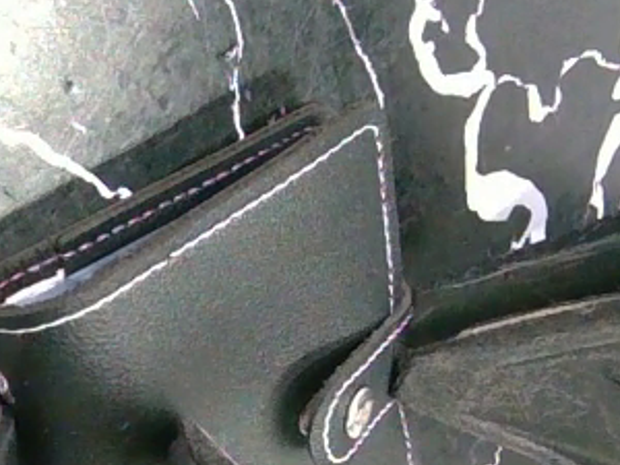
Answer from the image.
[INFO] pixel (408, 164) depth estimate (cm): 18.9
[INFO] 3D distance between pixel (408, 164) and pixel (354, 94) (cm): 2.4
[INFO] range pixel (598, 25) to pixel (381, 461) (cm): 10.7
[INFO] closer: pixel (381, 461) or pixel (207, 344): pixel (207, 344)
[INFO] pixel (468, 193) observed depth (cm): 20.6
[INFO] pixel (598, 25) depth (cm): 21.8
